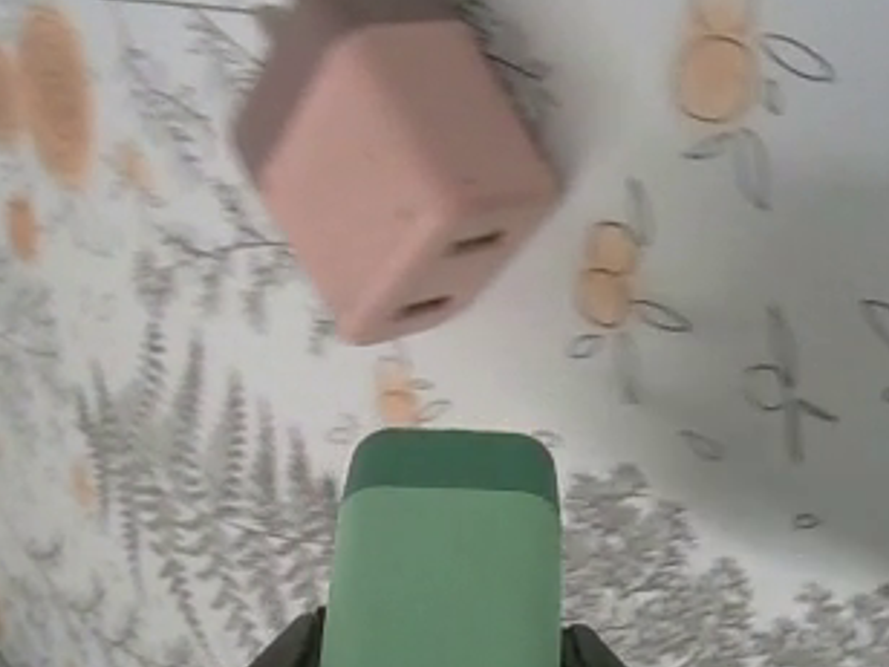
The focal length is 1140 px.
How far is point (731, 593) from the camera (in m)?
0.17
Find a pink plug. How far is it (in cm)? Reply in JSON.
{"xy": [393, 192], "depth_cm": 16.5}
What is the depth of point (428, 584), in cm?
12.7
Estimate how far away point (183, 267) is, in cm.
27.4
